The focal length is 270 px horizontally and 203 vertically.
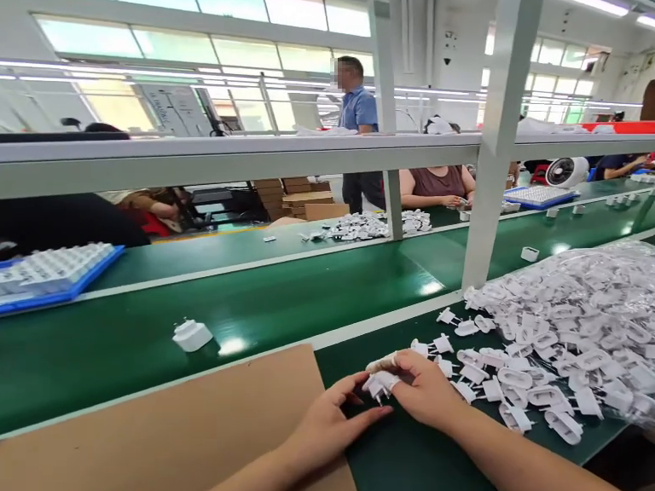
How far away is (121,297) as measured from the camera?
2.678 ft

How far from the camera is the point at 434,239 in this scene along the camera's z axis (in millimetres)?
931

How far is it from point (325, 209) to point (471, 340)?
60.51 inches

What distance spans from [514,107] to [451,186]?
1.04 metres

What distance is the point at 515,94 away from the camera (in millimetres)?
313

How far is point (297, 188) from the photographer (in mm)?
3363

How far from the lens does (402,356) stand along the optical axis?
35.5 cm

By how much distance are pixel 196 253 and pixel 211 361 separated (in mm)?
633

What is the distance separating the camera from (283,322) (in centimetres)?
74.2

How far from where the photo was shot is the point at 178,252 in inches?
46.13

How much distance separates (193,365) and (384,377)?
41.7cm

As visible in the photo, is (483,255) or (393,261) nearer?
(483,255)

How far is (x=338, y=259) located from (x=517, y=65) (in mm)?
716

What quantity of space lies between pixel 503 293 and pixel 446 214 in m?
0.81

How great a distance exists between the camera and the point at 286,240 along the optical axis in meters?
1.12

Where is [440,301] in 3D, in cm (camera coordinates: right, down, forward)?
(25.0, 17.2, 56.2)

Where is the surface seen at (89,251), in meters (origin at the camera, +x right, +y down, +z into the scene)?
(-0.664, 0.024, 1.064)

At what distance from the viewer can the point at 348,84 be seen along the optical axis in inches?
77.10

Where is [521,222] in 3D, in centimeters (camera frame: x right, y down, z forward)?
(96.1, -15.9, 113.0)
